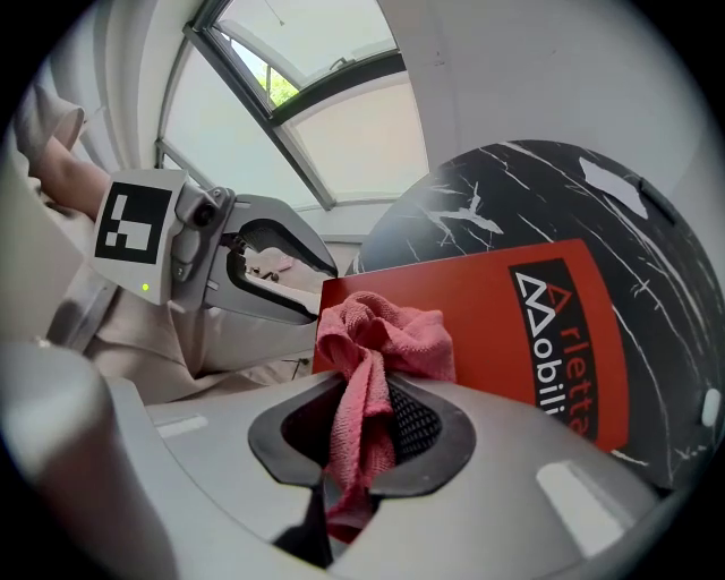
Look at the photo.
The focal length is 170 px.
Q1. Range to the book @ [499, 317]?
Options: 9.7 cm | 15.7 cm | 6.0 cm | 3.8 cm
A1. 9.7 cm

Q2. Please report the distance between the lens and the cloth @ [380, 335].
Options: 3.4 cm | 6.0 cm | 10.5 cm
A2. 10.5 cm

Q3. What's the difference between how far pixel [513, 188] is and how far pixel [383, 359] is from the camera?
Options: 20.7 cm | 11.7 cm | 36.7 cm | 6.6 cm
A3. 6.6 cm

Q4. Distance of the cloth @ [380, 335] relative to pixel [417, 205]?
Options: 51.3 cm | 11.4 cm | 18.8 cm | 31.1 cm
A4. 18.8 cm

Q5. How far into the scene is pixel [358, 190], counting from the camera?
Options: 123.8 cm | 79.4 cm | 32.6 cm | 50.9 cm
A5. 123.8 cm

